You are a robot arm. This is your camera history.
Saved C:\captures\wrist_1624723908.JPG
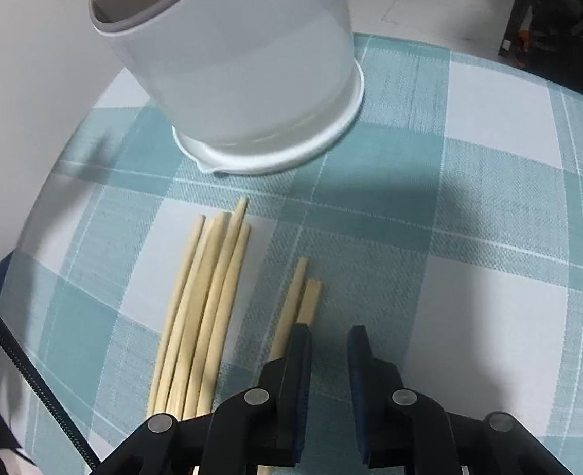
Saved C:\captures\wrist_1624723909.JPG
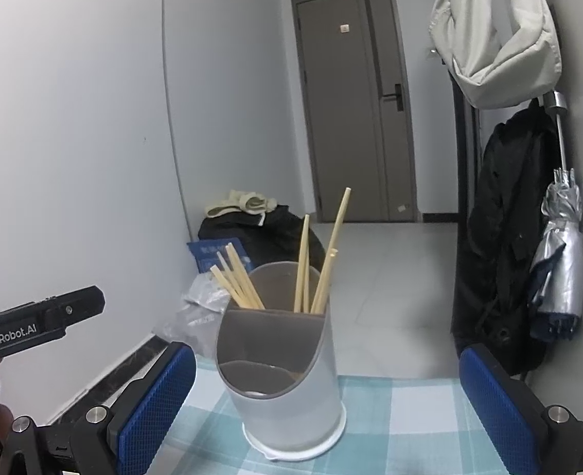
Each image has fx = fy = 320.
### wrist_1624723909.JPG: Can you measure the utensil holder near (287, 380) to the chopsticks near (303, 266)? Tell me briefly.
Around 10.6 centimetres.

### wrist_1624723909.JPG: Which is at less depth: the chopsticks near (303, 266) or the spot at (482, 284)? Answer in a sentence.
I'd say the chopsticks near (303, 266).

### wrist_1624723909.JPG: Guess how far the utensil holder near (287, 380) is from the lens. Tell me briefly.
About 24.6 centimetres.

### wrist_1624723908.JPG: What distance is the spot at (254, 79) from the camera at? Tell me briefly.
Maybe 11.0 centimetres.

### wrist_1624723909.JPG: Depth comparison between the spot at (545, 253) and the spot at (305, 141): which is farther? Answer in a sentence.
The spot at (305, 141) is the farther one.

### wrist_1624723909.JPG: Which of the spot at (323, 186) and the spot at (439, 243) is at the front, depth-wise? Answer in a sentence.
The spot at (439, 243) is closer.

